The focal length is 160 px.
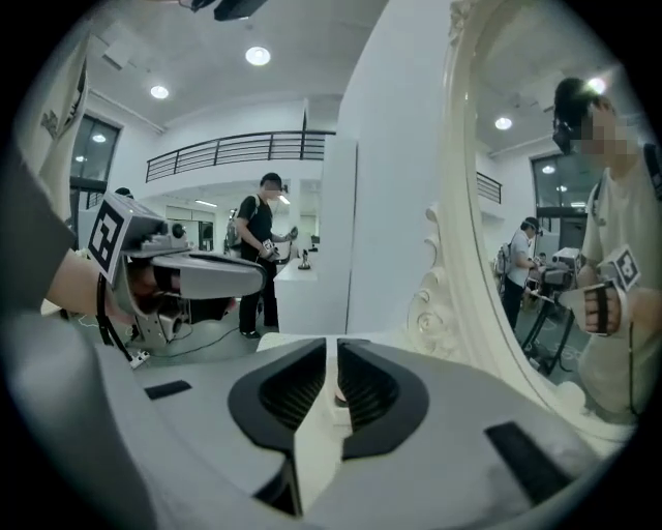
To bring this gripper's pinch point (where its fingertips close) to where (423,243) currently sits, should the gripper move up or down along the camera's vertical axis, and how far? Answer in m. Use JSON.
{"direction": "up", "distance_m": 0.098}

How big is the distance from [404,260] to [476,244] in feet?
0.804

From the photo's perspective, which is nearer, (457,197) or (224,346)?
(457,197)

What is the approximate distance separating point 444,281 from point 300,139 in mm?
4257

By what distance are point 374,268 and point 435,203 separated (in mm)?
463

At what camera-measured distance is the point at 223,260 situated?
0.498ft

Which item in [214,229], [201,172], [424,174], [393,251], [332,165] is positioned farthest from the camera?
[214,229]

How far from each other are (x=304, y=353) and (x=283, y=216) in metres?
4.577

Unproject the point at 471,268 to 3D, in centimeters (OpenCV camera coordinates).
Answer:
(20.4, 0.9, 18.4)

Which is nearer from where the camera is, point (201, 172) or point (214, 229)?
point (201, 172)

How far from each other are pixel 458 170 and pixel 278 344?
2.044ft

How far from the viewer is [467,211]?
20.0cm

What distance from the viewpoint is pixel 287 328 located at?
49.71 inches

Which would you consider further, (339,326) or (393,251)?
(339,326)

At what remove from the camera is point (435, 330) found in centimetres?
23.9

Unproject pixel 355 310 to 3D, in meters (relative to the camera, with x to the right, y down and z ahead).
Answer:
(0.155, 0.323, 1.027)

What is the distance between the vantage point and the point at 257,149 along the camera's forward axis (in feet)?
10.026

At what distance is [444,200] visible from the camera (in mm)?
234

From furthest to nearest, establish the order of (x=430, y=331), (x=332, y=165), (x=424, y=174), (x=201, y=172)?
1. (x=201, y=172)
2. (x=332, y=165)
3. (x=424, y=174)
4. (x=430, y=331)

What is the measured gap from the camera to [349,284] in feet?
4.003

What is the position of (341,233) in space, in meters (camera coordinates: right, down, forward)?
(0.070, -0.216, 1.139)

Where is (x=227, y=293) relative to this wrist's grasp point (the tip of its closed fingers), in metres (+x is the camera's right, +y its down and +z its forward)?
(-0.087, -0.025, 0.016)

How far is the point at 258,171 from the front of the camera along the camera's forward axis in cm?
306.3

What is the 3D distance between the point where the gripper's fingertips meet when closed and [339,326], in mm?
1294

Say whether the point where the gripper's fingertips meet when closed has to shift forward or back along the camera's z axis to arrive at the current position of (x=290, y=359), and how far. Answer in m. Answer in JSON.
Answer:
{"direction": "back", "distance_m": 0.034}

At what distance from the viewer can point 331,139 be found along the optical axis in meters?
1.009

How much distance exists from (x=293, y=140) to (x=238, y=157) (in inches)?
55.22
